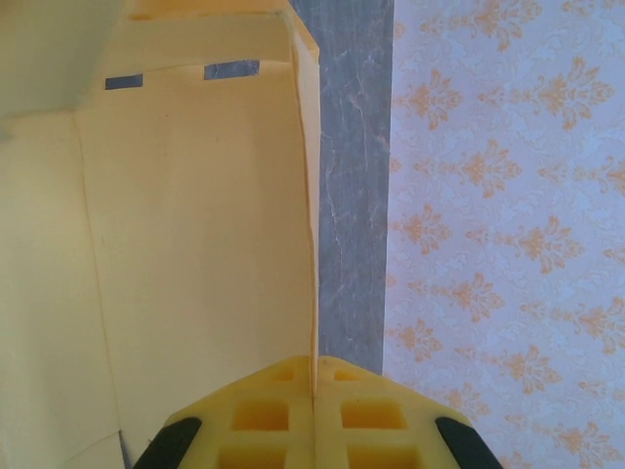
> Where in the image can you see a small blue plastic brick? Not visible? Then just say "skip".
skip
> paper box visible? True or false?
true
